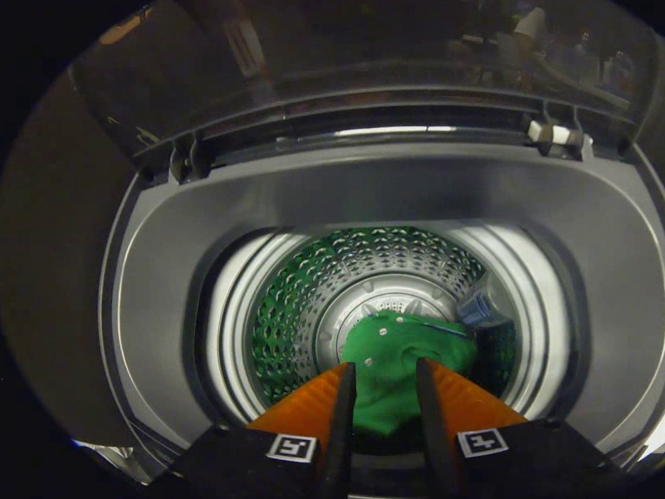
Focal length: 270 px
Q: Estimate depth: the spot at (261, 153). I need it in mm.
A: 153 millimeters
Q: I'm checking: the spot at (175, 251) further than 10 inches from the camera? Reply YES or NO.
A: NO
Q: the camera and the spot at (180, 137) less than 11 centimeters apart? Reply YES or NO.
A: NO
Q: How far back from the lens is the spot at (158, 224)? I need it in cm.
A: 16.3 centimeters
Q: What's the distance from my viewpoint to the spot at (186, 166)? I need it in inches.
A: 6.2 inches
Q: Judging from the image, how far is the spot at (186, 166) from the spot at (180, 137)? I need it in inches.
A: 1.0 inches
